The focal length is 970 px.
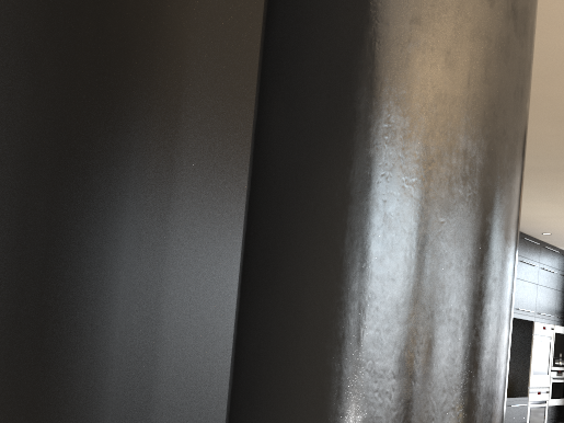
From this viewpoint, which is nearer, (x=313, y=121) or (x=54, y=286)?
(x=54, y=286)

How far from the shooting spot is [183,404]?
83.4 inches

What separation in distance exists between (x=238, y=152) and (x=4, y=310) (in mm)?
1228

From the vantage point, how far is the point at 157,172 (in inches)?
73.3

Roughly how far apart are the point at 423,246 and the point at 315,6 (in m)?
0.48

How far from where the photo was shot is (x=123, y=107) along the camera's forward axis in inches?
65.9

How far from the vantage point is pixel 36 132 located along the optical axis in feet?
4.46

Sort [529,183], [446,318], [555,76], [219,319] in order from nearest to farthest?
1. [446,318]
2. [219,319]
3. [555,76]
4. [529,183]

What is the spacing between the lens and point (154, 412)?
1928 mm

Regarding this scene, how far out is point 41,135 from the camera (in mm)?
1375

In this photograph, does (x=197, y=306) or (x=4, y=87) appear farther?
(x=197, y=306)

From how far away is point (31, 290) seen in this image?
1.37 meters

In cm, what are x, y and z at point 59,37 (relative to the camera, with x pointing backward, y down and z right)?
(-142, -24, -31)

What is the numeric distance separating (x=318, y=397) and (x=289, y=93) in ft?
1.83

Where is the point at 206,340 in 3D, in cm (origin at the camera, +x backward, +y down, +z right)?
(-227, 30, -18)

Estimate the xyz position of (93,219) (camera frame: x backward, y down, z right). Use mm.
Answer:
(-1571, 15, -297)

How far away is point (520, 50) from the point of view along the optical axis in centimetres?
183

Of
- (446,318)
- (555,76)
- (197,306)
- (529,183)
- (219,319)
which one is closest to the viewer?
(446,318)

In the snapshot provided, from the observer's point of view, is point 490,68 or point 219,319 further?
point 219,319

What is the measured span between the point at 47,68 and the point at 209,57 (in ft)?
2.65

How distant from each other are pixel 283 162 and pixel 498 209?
16.0 inches

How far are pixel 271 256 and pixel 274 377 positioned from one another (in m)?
0.22

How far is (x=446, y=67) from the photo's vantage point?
172 cm
